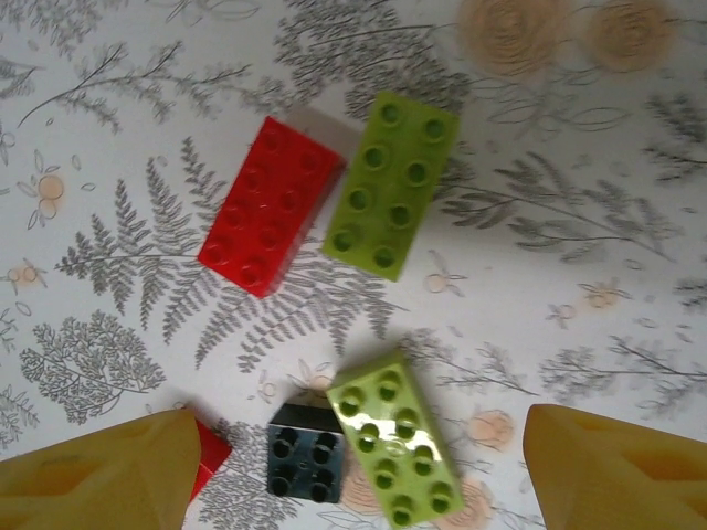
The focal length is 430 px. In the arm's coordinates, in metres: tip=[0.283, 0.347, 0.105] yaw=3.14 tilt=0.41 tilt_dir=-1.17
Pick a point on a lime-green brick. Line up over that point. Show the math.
Lime-green brick: pixel (377, 400)
Spot straight below the gripper: (395, 335)
Error right in the picture ≈ -0.006 m
Error up in the picture ≈ -0.020 m
Picture right, in the arm's axes = (cos(yaw), sin(yaw)) = (cos(3.14), sin(3.14)) = (-1.000, 0.002)
Picture up, in the arm's axes = (-sin(yaw), cos(yaw)) = (-0.002, -1.000)
Move = error right × picture right + error up × picture up = -0.006 × (-1.000, 0.002) + (-0.020) × (-0.002, -1.000) = (0.006, 0.020) m
Target = tip + move = (0.283, 0.347) + (0.006, 0.020) = (0.289, 0.367) m
Distance to move = √(0.006² + 0.020²) = 0.021 m
Lined up to begin with (within 0.02 m)? 0.021 ≥ 0.02, so no
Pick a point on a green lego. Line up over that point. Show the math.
Green lego: pixel (399, 165)
Spot straight below the gripper: (395, 335)
Error right in the picture ≈ 0.004 m
Error up in the picture ≈ 0.068 m
Picture right, in the arm's axes = (cos(yaw), sin(yaw)) = (cos(3.14), sin(3.14)) = (-1.000, 0.002)
Picture up, in the arm's axes = (-sin(yaw), cos(yaw)) = (-0.002, -1.000)
Move = error right × picture right + error up × picture up = 0.004 × (-1.000, 0.002) + 0.068 × (-0.002, -1.000) = (-0.004, -0.068) m
Target = tip + move = (0.283, 0.347) + (-0.004, -0.068) = (0.279, 0.279) m
Distance to move = √((-0.004)² + (-0.068)²) = 0.068 m
Lined up to begin with (within 0.02 m)? 0.068 ≥ 0.02, so no
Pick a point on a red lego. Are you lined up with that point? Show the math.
Red lego: pixel (288, 173)
Spot straight below the gripper: (395, 335)
Error right in the picture ≈ -0.037 m
Error up in the picture ≈ 0.066 m
Picture right, in the arm's axes = (cos(yaw), sin(yaw)) = (cos(3.14), sin(3.14)) = (-1.000, 0.002)
Picture up, in the arm's axes = (-sin(yaw), cos(yaw)) = (-0.002, -1.000)
Move = error right × picture right + error up × picture up = -0.037 × (-1.000, 0.002) + 0.066 × (-0.002, -1.000) = (0.037, -0.066) m
Target = tip + move = (0.283, 0.347) + (0.037, -0.066) = (0.320, 0.281) m
Distance to move = √(0.037² + (-0.066)²) = 0.076 m
Lined up (within 0.02 m)? 0.076 ≥ 0.02, so no
